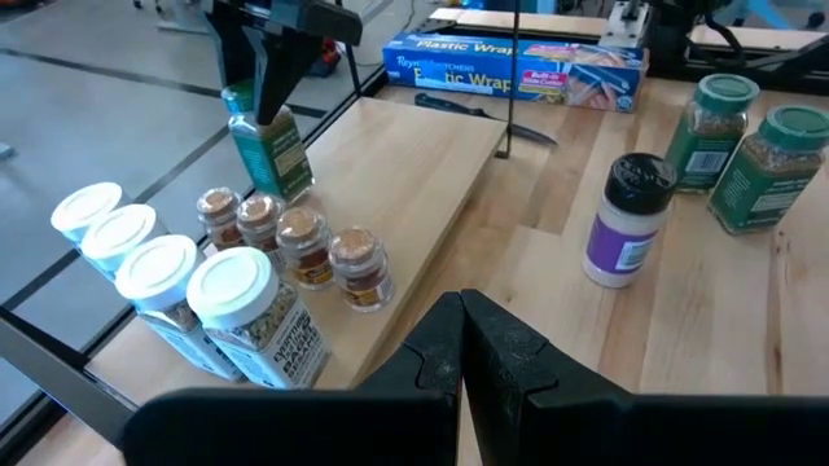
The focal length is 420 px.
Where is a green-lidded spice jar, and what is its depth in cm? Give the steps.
Location: (775, 163)
Edges: (741, 145), (801, 190)
Size in the image = √((801 - 741)² + (190 - 145)²) = 75 px
Actual size ≈ 5.8 cm
Depth = focal length × actual size / size in the image = 420 × 5.8 / 75 = 32.5 cm
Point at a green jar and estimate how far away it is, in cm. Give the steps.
Location: (268, 144)
Edges: (240, 152), (297, 131)
Size in the image = √((297 - 240)² + (152 - 131)²) = 61 px
Actual size ≈ 5.1 cm
Depth = focal length × actual size / size in the image = 420 × 5.1 / 61 = 35.1 cm
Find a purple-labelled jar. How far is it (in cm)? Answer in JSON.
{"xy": [640, 185], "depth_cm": 28.7}
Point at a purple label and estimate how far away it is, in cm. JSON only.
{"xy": [617, 250], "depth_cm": 32.8}
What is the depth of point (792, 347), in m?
0.31
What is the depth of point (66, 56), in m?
3.19
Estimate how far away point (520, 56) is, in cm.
54.2
